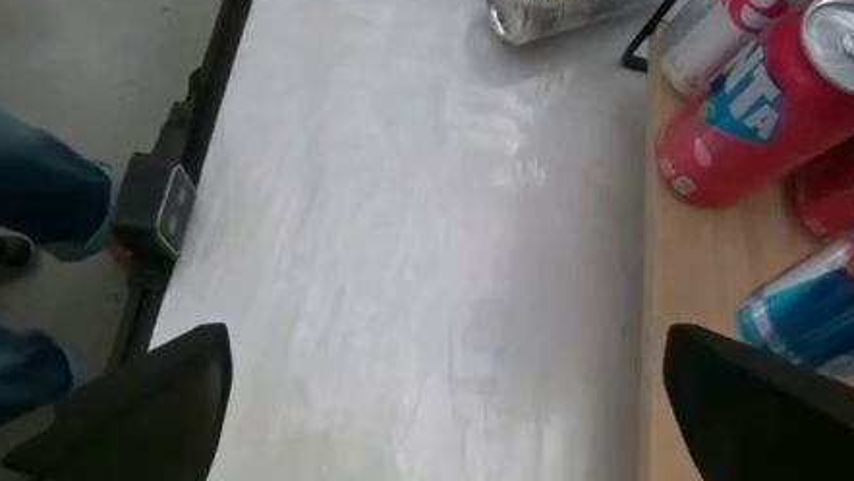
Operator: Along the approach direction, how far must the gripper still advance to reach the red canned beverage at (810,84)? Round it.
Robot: 18 centimeters.
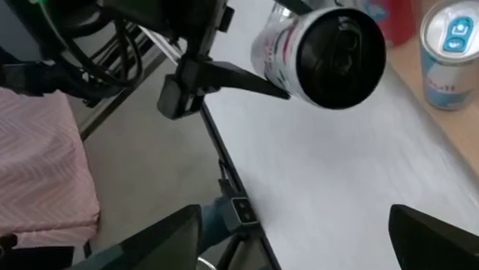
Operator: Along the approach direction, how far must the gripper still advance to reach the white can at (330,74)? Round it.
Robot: 7 centimeters.
